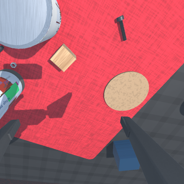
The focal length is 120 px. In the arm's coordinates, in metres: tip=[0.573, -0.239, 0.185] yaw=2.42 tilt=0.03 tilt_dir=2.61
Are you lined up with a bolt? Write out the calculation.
Bolt: at (122, 26)
Where the gripper would land: (71, 71)
Error right in the image: about 0.093 m
Error up in the image: about 0.078 m
Image right, in the arm's axes = (cos(yaw), sin(yaw)) = (cos(2.42), sin(2.42)) = (-0.751, 0.661)
Image up, in the arm's axes = (-sin(yaw), cos(yaw)) = (-0.661, -0.751)
Move = error right * image right + error up * image up = 0.093 * (-0.751, 0.661) + 0.078 * (-0.661, -0.751) = (-0.121, 0.003) m
Target = tip + move = (0.573, -0.239) + (-0.121, 0.003) = (0.452, -0.236) m
Distance to move = sqrt((-0.121)^2 + 0.003^2) = 0.121 m
Lined up (within 0.02 m)? 0.121 >= 0.02, so no
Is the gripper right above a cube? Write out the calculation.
Cube: at (63, 58)
Where the gripper would land: (71, 71)
Error right in the image: about -0.011 m
Error up in the image: about 0.035 m
Image right, in the arm's axes = (cos(yaw), sin(yaw)) = (cos(2.42), sin(2.42)) = (-0.751, 0.661)
Image up, in the arm's axes = (-sin(yaw), cos(yaw)) = (-0.661, -0.751)
Move = error right * image right + error up * image up = -0.011 * (-0.751, 0.661) + 0.035 * (-0.661, -0.751) = (-0.015, -0.034) m
Target = tip + move = (0.573, -0.239) + (-0.015, -0.034) = (0.558, -0.273) m
Distance to move = sqrt((-0.015)^2 + (-0.034)^2) = 0.037 m
Lined up (within 0.02 m)? 0.037 >= 0.02, so no
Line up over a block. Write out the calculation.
Block: at (125, 155)
Where the gripper would land: (71, 71)
Error right in the image: about 0.130 m
Error up in the image: about -0.223 m
Image right, in the arm's axes = (cos(yaw), sin(yaw)) = (cos(2.42), sin(2.42)) = (-0.751, 0.661)
Image up, in the arm's axes = (-sin(yaw), cos(yaw)) = (-0.661, -0.751)
Move = error right * image right + error up * image up = 0.130 * (-0.751, 0.661) + (-0.223) * (-0.661, -0.751) = (0.050, 0.253) m
Target = tip + move = (0.573, -0.239) + (0.050, 0.253) = (0.623, 0.014) m
Distance to move = sqrt(0.050^2 + 0.253^2) = 0.258 m
Lined up before moving (within 0.02 m)? 0.258 >= 0.02, so no
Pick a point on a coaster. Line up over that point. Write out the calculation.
Coaster: at (126, 91)
Where the gripper would land: (71, 71)
Error right in the image: about 0.122 m
Error up in the image: about -0.051 m
Image right, in the arm's axes = (cos(yaw), sin(yaw)) = (cos(2.42), sin(2.42)) = (-0.751, 0.661)
Image up, in the arm's axes = (-sin(yaw), cos(yaw)) = (-0.661, -0.751)
Move = error right * image right + error up * image up = 0.122 * (-0.751, 0.661) + (-0.051) * (-0.661, -0.751) = (-0.058, 0.119) m
Target = tip + move = (0.573, -0.239) + (-0.058, 0.119) = (0.515, -0.120) m
Distance to move = sqrt((-0.058)^2 + 0.119^2) = 0.132 m
Lined up before moving (within 0.02 m)? 0.132 >= 0.02, so no
